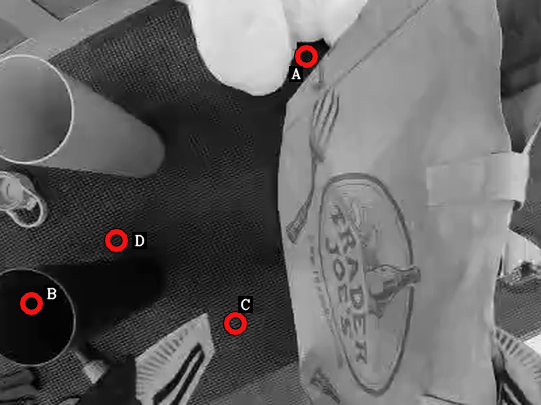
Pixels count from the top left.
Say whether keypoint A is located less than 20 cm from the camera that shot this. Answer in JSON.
{"estimate": false}
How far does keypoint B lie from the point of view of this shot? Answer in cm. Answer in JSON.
{"estimate_cm": 36.5}
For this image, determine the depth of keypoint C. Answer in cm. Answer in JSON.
{"estimate_cm": 45.5}
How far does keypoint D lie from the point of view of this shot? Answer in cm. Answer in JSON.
{"estimate_cm": 48.9}
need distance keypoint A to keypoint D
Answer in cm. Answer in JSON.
{"estimate_cm": 35.5}
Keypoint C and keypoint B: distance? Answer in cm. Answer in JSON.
{"estimate_cm": 21.8}
